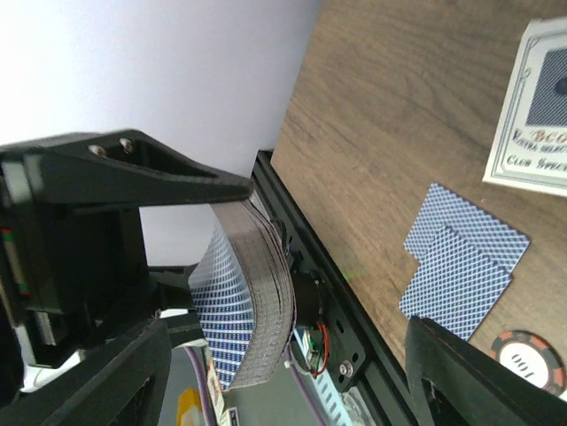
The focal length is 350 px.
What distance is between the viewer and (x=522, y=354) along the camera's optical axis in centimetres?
20.7

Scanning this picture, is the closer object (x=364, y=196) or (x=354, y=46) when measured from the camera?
(x=364, y=196)

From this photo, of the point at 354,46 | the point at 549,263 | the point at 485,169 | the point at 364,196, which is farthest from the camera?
the point at 354,46

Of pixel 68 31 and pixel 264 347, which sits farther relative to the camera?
pixel 68 31

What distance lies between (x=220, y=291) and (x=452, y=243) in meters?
0.194

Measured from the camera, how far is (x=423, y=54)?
0.951 ft

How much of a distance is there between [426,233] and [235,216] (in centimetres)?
20.5

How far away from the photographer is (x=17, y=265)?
139 millimetres

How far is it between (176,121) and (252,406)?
0.485m

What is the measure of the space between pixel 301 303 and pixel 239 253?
275mm

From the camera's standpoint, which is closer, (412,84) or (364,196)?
(412,84)

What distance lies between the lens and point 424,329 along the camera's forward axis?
3.40 inches

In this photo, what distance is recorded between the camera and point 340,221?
1.261ft

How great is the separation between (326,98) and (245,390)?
50.5cm

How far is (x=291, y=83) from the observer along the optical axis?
566 mm

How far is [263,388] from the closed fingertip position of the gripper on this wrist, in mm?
503

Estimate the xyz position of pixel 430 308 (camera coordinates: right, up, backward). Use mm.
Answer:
(117, -75, -270)

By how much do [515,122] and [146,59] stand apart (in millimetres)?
456

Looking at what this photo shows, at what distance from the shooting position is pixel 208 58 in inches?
19.76

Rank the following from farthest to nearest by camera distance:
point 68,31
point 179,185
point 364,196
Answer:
point 68,31, point 364,196, point 179,185

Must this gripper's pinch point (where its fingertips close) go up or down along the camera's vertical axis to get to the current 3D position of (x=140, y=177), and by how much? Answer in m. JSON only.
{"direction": "up", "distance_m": 0.048}

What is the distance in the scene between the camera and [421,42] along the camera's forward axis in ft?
0.963

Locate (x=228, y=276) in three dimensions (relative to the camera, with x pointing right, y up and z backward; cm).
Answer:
(-1.9, -2.3, -12.4)

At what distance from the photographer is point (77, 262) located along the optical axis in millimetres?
147

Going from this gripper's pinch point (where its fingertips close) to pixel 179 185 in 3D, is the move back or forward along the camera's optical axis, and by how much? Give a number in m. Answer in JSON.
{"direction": "forward", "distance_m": 0.039}

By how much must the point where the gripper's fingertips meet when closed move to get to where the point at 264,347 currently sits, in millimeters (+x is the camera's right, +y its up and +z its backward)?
(-7, -11, -21)

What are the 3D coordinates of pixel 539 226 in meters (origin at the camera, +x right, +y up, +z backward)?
(0.153, -0.008, -0.203)
